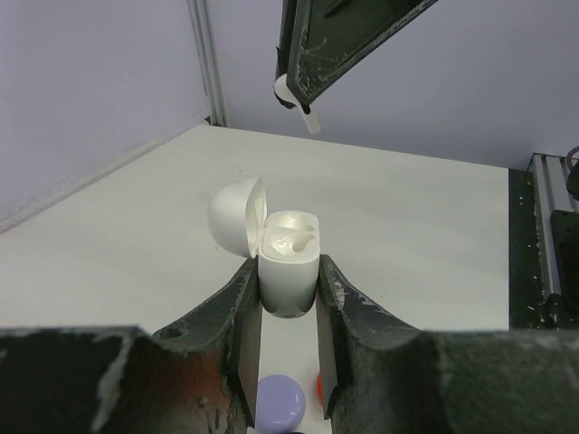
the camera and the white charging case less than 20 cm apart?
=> yes
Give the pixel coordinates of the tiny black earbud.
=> I can't answer that: there isn't a tiny black earbud in the photo.
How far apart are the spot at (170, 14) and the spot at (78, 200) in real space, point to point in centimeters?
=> The distance is about 43.9 cm.
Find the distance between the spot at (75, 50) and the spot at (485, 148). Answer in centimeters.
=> About 77.3 cm apart.
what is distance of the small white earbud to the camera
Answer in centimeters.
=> Maybe 16.1 cm.
